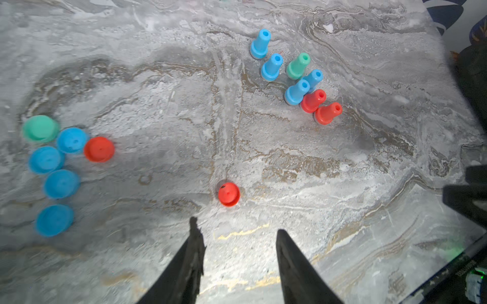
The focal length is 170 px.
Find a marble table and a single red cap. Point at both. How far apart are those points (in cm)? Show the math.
Marble table: at (157, 92), depth ≈ 21.4 cm
Single red cap: at (229, 194), depth ≈ 20.5 cm
Offset in the image plane ≈ 14.7 cm
Depth offset = 21.4 − 20.5 = 0.9 cm
Total distance = √(offset in the image plane² + depth offset²) = √(14.7² + 0.9²) = 14.7 cm
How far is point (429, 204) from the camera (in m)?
0.268
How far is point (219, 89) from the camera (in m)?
0.233
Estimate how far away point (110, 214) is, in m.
0.177
